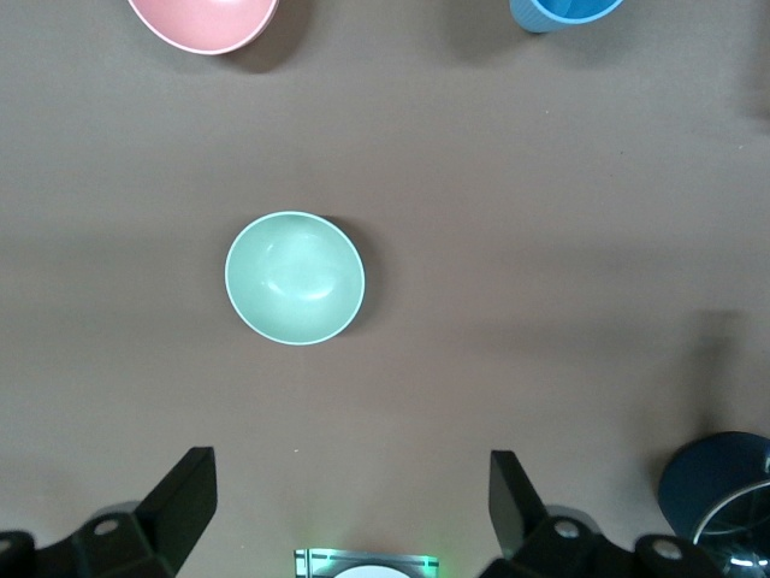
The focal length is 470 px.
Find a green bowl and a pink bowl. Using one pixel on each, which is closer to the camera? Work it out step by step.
Green bowl: at (292, 267), depth ≈ 50.1 cm
Pink bowl: at (201, 27), depth ≈ 41.7 cm
Compare the depths: 41.7 < 50.1
Closer to the camera: pink bowl
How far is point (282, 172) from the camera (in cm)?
47.4
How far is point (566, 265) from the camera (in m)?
0.489
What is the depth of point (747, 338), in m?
0.505
